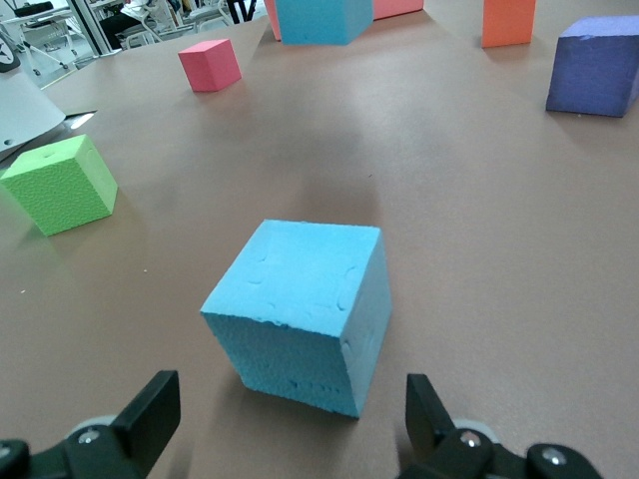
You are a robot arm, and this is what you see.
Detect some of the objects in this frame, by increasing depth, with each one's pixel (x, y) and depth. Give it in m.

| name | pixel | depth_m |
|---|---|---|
| light blue foam cube | [303, 311] | 0.141 |
| light blue foam cube | [301, 22] | 0.299 |
| green foam cube | [65, 185] | 0.324 |
| orange block | [505, 22] | 0.489 |
| pink cube | [208, 65] | 0.575 |

